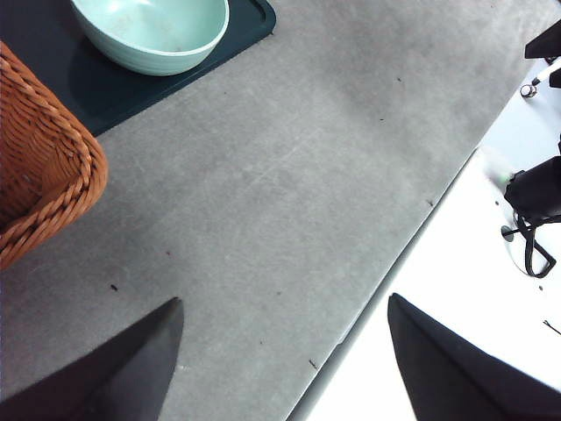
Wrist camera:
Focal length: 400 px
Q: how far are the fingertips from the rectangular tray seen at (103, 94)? Around 10.8 inches to the rectangular tray seen at (103, 94).
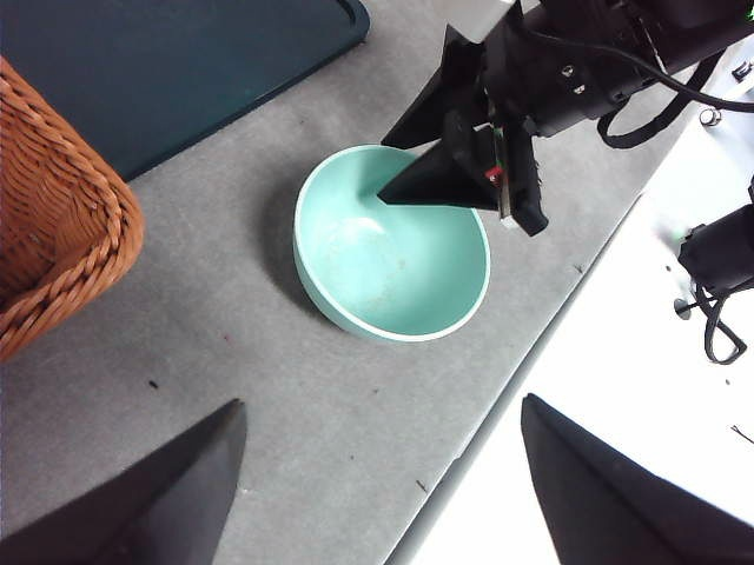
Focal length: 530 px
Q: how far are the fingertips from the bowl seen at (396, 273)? Around 9.2 inches to the bowl seen at (396, 273).
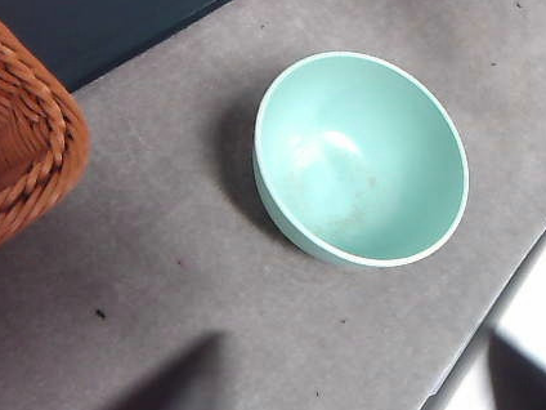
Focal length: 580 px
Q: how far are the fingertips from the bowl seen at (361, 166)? Around 9.6 inches to the bowl seen at (361, 166).
